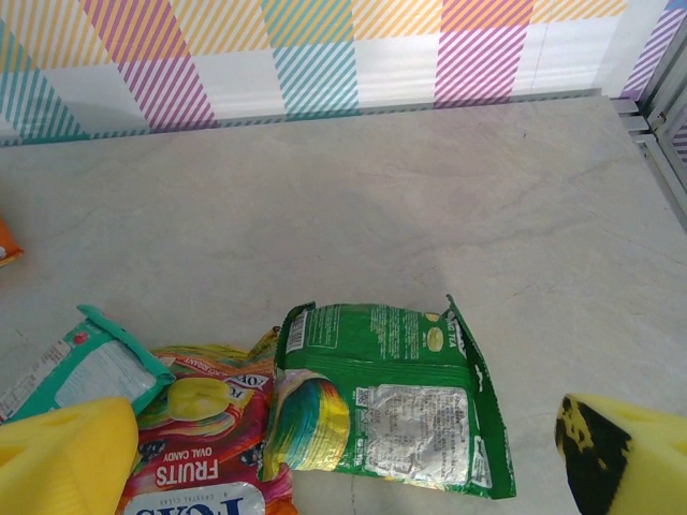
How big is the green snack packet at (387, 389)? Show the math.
True size ≈ 14.8 cm
Endpoints: (275, 379), (496, 399)
Size in pixels = √((496 - 275)² + (399 - 379)²) = 222 px
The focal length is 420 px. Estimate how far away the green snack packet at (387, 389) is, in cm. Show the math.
Distance from the camera = focal length × true size / size in pixels = 420 × 14.8 / 222 = 28.0 cm
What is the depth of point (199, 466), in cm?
26.5
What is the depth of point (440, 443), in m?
0.262
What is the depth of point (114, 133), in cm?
53.3
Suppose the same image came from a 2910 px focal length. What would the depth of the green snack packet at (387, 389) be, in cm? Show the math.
Distance from the camera = focal length × true size / size in pixels = 2910 × 14.8 / 222 = 194.0 cm
